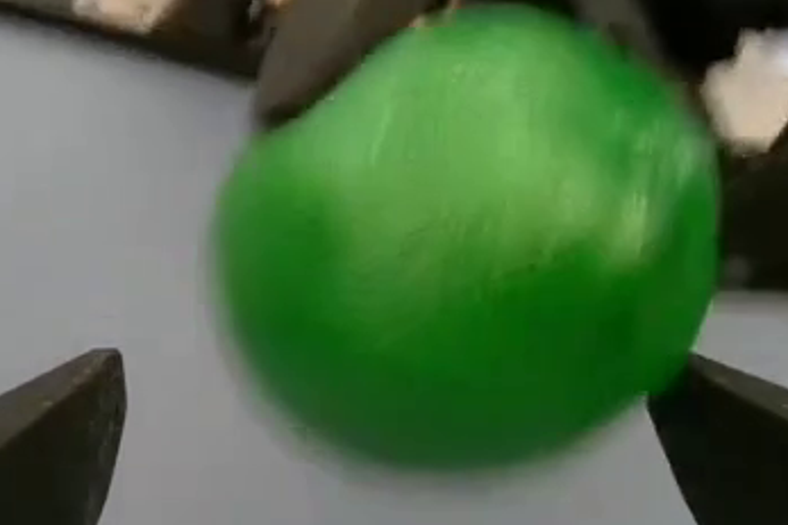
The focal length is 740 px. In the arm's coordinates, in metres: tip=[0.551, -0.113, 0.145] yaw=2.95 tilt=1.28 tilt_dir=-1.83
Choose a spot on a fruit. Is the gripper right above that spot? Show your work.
Fruit: pixel (473, 235)
Where the gripper would land: (380, 389)
Offset right in the image ≈ 0.000 m
Offset up in the image ≈ -0.010 m (measured in the arm's xy plane; from this camera angle, the point appears above the landing spot)
Image right, in the arm's axes = (cos(yaw), sin(yaw)) = (cos(2.95), sin(2.95)) = (-0.982, 0.190)
Image up, in the arm's axes = (-sin(yaw), cos(yaw)) = (-0.190, -0.982)
Move = offset right × image right + offset up × image up = 0.000 × (-0.982, 0.190) + (-0.010) × (-0.190, -0.982) = (0.002, 0.010) m
Goal = tip + move = (0.551, -0.113) + (0.002, 0.010) = (0.553, -0.103) m
Length of the move = √(0.002² + 0.010²) = 0.010 m
Lined up (within 0.02 m)? 0.010 < 0.02, so yes
